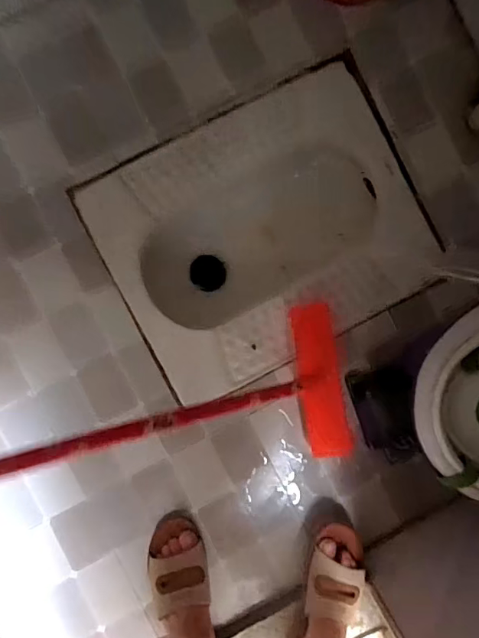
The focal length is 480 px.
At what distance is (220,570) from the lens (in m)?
0.795

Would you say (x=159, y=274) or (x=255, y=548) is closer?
(x=255, y=548)

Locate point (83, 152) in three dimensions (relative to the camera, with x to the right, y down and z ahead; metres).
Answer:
(-0.255, -0.272, 0.776)

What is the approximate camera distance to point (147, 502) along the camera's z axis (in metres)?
0.795

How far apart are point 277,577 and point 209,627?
0.134 m

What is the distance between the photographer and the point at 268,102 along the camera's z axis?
2.621 ft

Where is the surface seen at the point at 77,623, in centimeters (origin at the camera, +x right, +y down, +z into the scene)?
(-26.5, 49.7, 77.8)

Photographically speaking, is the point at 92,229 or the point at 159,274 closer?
the point at 92,229

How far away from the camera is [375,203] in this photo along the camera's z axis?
85.3 centimetres

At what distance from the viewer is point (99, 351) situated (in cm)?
79.2

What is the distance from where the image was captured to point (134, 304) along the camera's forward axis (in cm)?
80.2

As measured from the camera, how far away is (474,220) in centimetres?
80.5

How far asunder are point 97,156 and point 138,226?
0.131 m

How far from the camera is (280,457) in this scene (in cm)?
81.7

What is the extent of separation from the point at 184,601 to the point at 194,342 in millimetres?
404

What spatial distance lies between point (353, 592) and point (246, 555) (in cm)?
18.2

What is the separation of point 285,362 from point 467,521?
37.3cm

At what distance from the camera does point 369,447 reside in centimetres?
81.0

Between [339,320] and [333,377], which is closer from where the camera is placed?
[333,377]

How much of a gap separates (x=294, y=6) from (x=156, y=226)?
0.427 metres

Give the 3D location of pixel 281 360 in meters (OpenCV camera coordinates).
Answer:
(0.070, 0.070, 0.799)
